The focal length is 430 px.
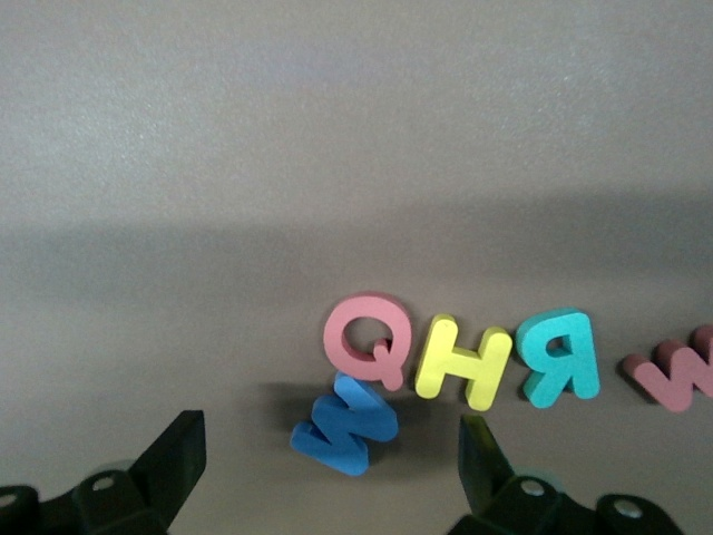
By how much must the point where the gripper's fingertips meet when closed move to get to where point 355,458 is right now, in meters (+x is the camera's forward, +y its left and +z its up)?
(0.003, -0.009, -0.010)

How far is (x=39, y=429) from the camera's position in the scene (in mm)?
179

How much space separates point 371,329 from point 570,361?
73mm

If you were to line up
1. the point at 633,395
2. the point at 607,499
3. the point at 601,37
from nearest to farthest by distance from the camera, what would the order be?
1. the point at 607,499
2. the point at 601,37
3. the point at 633,395

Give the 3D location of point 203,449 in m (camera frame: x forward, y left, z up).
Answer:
(0.150, 0.055, -0.062)

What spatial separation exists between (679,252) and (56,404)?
247mm

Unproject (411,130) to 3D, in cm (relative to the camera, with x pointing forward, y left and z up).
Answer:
(14.8, -1.8, 4.8)

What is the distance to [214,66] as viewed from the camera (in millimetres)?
146

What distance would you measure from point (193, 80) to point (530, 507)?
0.529 feet

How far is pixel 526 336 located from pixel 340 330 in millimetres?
66

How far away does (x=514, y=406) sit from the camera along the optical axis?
167 millimetres

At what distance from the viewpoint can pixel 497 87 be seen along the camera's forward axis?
143 mm

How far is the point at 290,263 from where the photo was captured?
0.523 ft

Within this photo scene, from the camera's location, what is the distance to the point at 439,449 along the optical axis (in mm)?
173

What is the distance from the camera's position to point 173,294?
0.164 meters

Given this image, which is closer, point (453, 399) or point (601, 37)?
point (601, 37)

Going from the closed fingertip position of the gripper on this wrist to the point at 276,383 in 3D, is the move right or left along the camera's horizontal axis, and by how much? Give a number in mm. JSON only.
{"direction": "left", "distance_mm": 22}

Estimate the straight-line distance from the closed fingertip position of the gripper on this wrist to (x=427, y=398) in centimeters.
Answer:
3.9

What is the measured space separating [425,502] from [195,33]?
197 mm

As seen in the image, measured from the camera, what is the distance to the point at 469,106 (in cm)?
14.5

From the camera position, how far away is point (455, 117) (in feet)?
0.479

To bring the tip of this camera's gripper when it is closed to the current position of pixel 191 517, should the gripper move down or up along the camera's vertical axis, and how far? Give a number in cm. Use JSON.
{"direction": "down", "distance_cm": 4.4}

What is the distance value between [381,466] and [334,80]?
0.486 feet

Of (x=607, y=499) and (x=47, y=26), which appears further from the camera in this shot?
(x=47, y=26)

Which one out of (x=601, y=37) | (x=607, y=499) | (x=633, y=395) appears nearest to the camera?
(x=607, y=499)

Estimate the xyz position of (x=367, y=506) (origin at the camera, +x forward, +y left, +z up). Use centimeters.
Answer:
(18.0, -0.3, -9.8)
